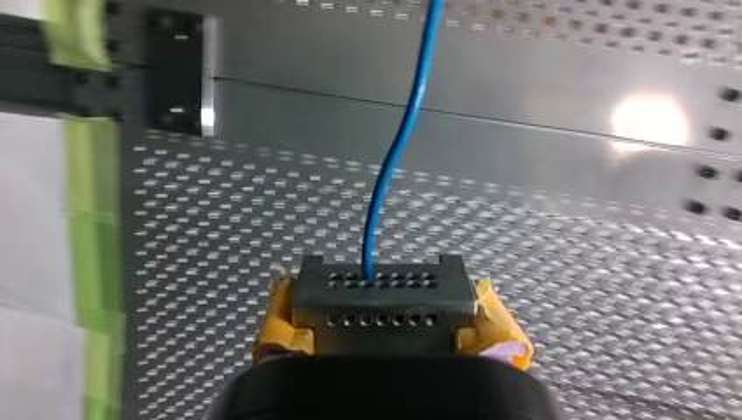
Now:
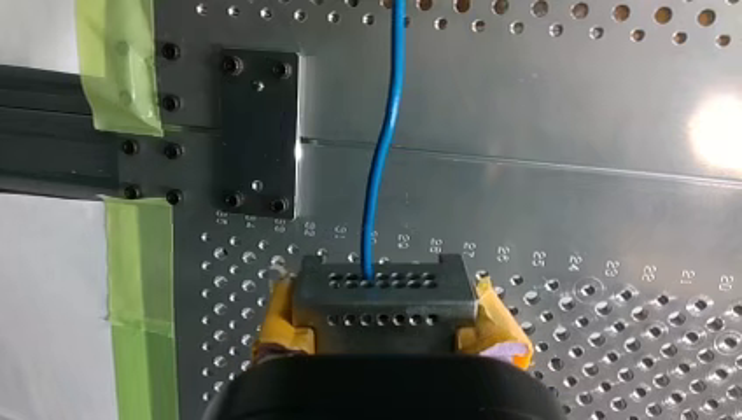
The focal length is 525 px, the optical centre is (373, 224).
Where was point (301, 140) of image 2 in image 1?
[213, 79]
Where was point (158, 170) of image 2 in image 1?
[104, 96]
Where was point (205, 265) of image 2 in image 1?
[136, 170]
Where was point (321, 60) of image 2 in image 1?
[226, 20]
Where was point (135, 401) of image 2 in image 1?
[85, 276]
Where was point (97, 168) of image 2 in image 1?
[56, 94]
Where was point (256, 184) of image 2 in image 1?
[178, 109]
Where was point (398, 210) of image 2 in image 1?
[279, 132]
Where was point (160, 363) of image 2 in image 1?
[104, 245]
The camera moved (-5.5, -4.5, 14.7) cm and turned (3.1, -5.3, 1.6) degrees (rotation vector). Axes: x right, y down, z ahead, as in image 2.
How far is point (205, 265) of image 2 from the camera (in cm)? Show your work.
Match in image 1: (136, 170)
Lens distortion: small
Corrected for the turn = (136, 170) rotated by (-3.1, 5.3, -1.6) degrees = (192, 206)
Shift in y = 206 - 265 = -59 px
Pixels from centre = 206 - 224 = -18 px
Depth = (focal length × move down - pixels from centre × move ahead) / shift = (525 × (-4.5) - (-18) × 14.7) / (-59) = (-2362.5 - (-264.6)) / (-59) = -2097.9 / (-59) = 35.6 cm
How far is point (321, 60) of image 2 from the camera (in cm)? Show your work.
Match in image 1: (226, 20)
Lens distortion: small
Corrected for the turn = (226, 20) rotated by (-3.1, 5.3, -1.6) degrees = (274, 59)
Shift in x = 274 - 321 = -47 px
Pixels from centre = 274 - 373 = -99 px
Depth = (focal length × move right - pixels from centre × move ahead) / shift = (525 × (-5.5) - (-99) × 14.7) / (-47) = (-2887.5 - (-1455.3)) / (-47) = -1432.2 / (-47) = 30.5 cm
